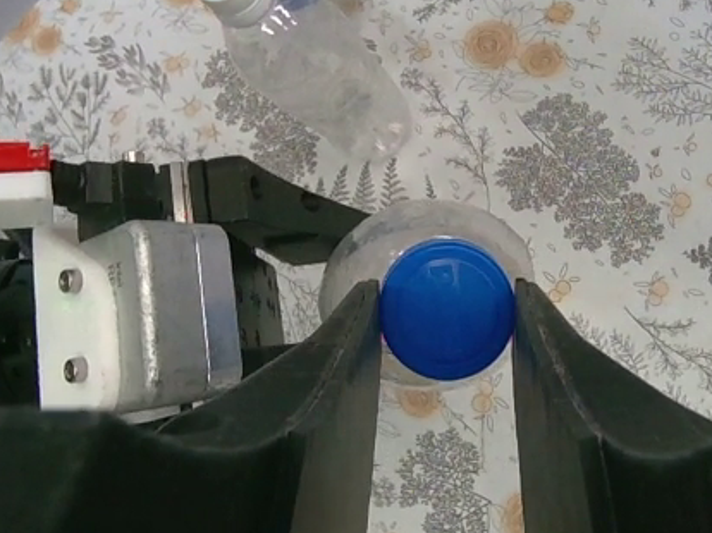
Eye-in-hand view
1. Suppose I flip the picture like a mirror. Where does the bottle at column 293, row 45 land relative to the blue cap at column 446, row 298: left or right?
right
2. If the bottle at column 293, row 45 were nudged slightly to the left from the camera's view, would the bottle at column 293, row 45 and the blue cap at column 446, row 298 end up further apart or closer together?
further apart
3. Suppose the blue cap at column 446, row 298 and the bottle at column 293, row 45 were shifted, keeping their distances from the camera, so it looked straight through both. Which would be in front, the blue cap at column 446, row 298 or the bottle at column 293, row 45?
the blue cap
